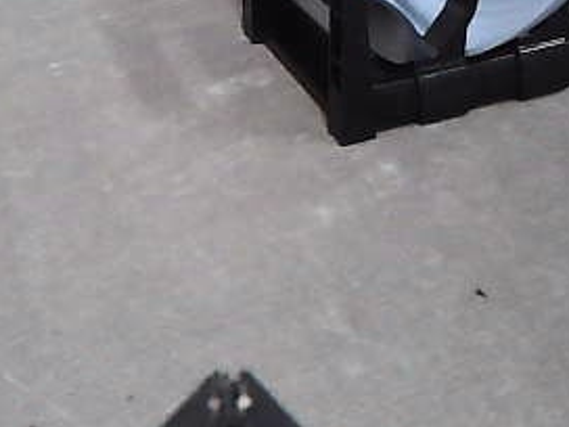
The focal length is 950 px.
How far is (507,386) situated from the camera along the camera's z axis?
280 millimetres

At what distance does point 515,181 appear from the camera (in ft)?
1.21

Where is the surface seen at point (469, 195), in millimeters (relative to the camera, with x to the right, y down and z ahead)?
(69, -7, 360)

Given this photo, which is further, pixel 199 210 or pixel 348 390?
pixel 199 210

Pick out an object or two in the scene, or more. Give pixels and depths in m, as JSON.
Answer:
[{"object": "rack", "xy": [381, 78], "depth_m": 0.389}]

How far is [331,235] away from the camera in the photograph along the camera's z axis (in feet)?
1.12

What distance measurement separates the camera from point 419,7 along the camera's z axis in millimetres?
447

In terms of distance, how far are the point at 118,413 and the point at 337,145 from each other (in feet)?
0.53

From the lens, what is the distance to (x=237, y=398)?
4.74 inches

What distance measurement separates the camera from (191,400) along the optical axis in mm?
120

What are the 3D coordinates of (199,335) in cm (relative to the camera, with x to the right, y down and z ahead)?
(-2.7, 3.9, 30.0)

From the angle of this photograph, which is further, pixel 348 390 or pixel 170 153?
pixel 170 153

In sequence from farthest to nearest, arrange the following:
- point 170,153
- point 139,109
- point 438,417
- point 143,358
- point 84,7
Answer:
point 84,7
point 139,109
point 170,153
point 143,358
point 438,417

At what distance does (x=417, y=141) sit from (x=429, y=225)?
5.9 centimetres

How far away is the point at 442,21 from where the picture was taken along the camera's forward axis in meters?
0.40

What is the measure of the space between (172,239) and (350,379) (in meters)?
0.09

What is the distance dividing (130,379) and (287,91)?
0.614 feet

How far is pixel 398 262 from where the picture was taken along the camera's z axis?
0.33 m
